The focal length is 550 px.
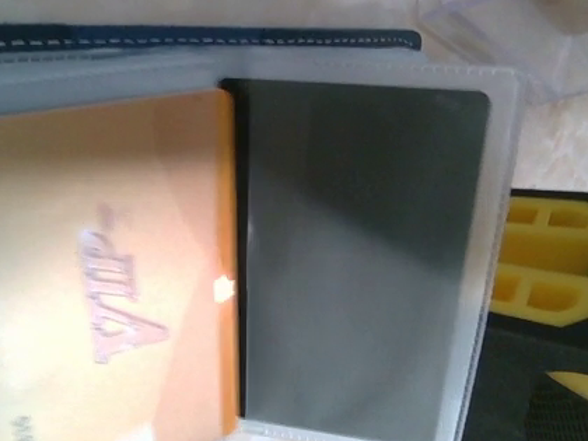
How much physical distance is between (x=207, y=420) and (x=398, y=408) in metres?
0.045

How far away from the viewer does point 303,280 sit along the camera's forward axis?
123mm

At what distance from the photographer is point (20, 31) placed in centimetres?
8.9

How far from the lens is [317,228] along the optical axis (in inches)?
4.63

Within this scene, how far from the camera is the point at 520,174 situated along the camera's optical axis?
0.254m

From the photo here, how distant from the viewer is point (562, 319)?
4.78 inches

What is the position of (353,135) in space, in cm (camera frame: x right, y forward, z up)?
(1.2, 10.8, 1.7)

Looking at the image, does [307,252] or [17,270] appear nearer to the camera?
[17,270]

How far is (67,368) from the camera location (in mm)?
103

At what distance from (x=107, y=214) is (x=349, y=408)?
0.240ft

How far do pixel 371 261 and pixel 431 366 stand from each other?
2.7 cm

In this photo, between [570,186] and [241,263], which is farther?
[570,186]

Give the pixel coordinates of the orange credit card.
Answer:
[81,289]

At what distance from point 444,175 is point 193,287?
0.184ft

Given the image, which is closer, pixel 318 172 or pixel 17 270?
pixel 17 270

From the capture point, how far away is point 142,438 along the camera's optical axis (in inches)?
4.76

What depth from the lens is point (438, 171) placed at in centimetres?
10.6

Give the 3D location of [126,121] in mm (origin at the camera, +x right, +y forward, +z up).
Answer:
(-30, 96, 18)
